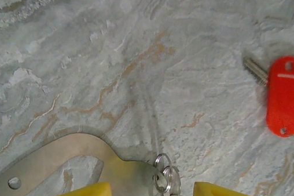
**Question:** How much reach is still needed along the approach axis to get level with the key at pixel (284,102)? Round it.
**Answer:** 6 centimetres

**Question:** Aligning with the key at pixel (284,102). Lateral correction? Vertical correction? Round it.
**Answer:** 8 centimetres right / 2 centimetres up

